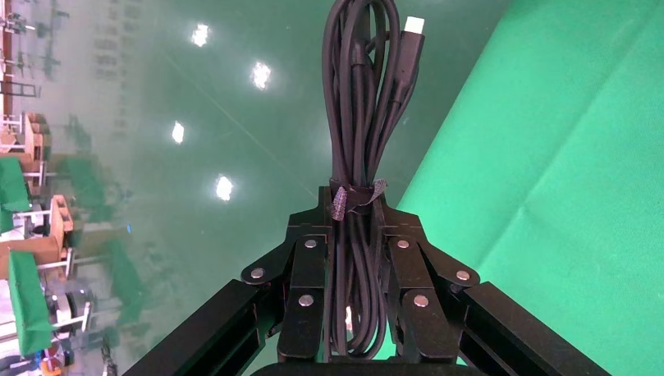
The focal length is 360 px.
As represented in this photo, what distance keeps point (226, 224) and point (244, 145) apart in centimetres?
17.1

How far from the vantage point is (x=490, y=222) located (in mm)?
368

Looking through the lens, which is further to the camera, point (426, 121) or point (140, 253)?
point (140, 253)

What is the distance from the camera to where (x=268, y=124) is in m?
0.580

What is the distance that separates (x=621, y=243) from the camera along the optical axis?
0.298m

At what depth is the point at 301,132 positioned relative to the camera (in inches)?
20.82

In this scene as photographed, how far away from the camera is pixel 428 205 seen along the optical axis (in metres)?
0.410

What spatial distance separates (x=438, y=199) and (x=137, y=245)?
0.957 meters

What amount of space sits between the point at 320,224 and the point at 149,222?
961mm

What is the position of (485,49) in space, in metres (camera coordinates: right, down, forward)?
(0.150, -0.135, 0.349)

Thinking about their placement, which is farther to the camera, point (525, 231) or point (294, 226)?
point (525, 231)

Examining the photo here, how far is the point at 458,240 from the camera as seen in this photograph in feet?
1.285

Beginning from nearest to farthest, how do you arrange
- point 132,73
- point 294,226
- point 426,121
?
point 294,226, point 426,121, point 132,73

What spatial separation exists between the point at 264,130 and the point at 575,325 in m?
0.481

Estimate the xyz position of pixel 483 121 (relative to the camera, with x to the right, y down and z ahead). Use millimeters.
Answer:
(152, -66, 359)

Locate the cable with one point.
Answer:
[368,81]

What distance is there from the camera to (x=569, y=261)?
1.064ft

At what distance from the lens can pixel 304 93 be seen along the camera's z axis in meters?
0.517
